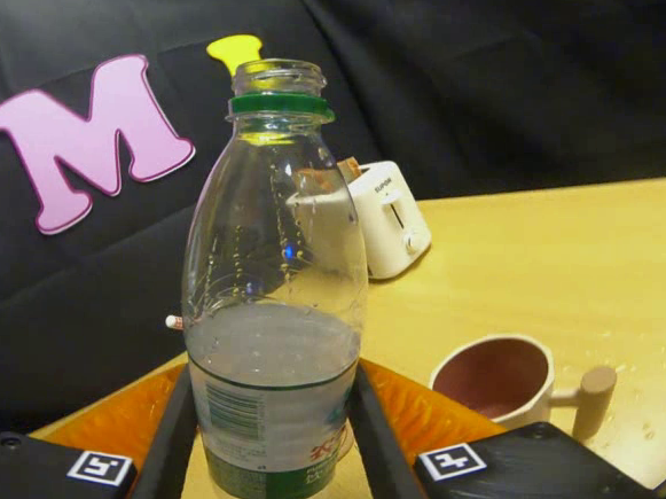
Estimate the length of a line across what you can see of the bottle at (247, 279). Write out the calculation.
Actual span ~ 5.5 cm
Endpoints: (184, 272), (364, 292)
Apparent span = sqrt((364 - 184)**2 + (292 - 272)**2) = 181 px
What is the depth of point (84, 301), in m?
0.570
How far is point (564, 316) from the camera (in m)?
0.274
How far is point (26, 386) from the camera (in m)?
0.481
